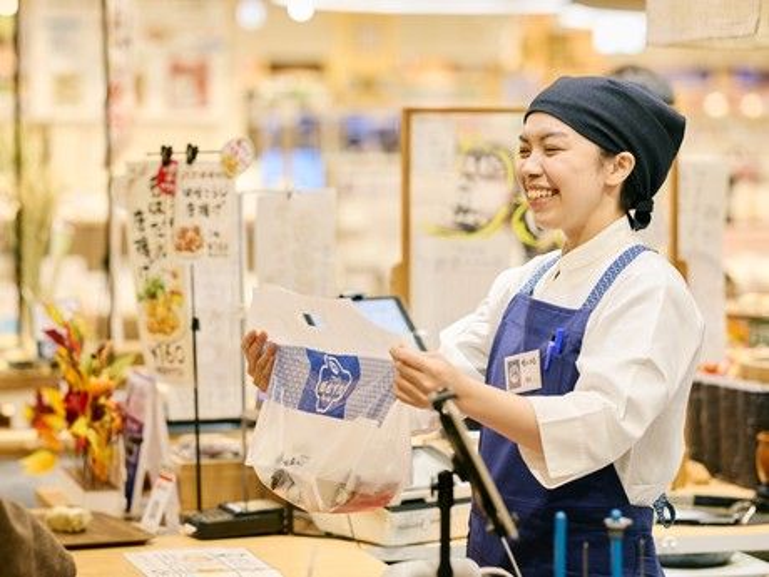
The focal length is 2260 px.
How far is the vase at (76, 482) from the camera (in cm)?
586.7
